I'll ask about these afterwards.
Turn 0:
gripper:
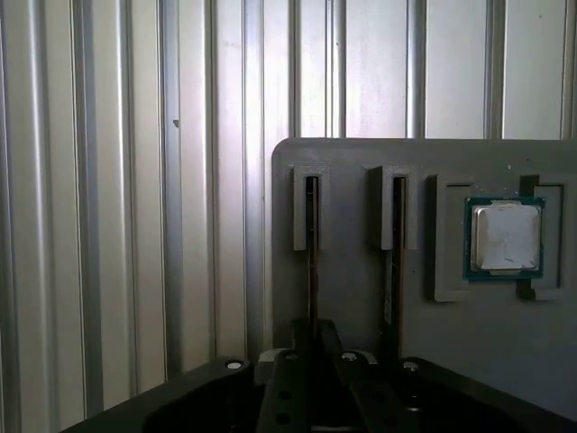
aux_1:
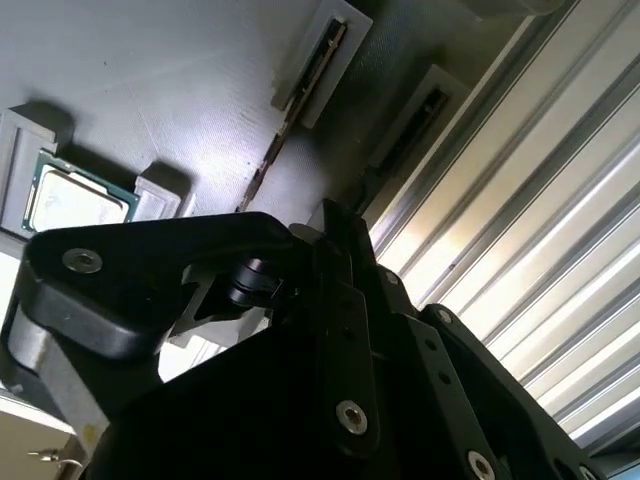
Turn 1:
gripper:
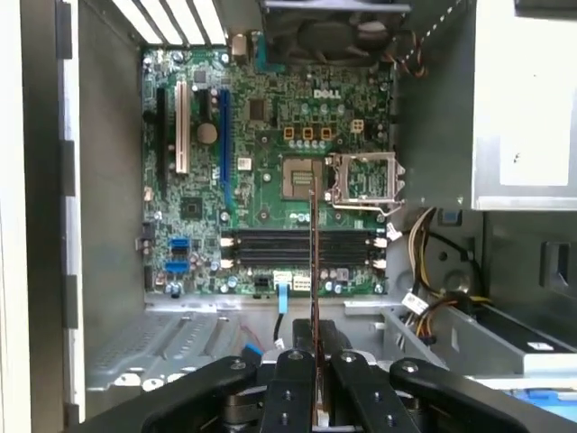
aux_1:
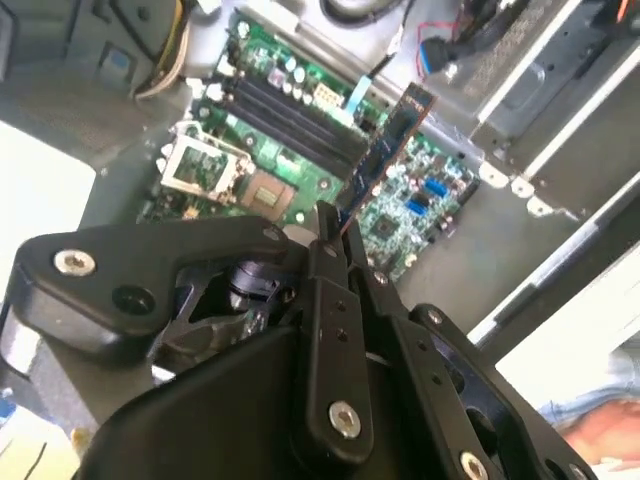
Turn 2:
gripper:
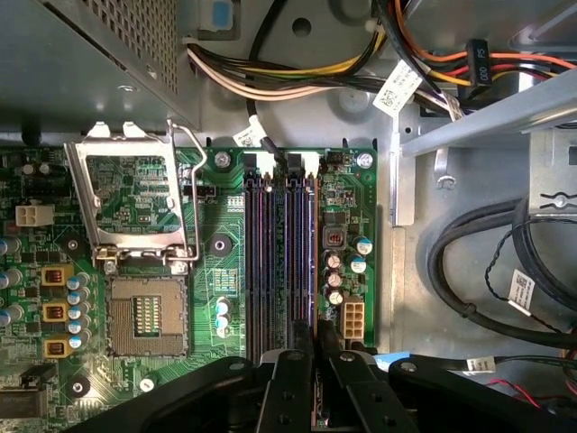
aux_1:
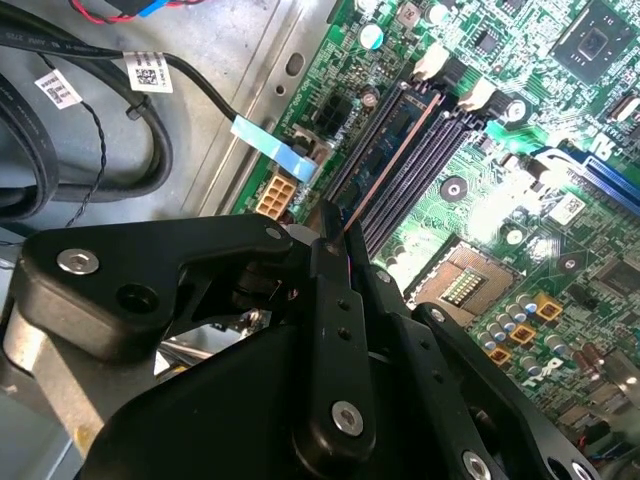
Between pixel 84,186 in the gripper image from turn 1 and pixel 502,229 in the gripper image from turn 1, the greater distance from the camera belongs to pixel 502,229 in the gripper image from turn 1.
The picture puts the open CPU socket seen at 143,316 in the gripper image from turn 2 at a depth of 18.2 centimetres.
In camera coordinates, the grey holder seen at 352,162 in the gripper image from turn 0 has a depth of 16.3 centimetres.
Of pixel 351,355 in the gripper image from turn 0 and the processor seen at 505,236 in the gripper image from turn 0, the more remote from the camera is the processor seen at 505,236 in the gripper image from turn 0.
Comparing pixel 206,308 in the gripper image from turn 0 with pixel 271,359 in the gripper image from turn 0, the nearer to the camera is pixel 271,359 in the gripper image from turn 0.
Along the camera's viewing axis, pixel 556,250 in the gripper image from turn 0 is 16.2 centimetres out.
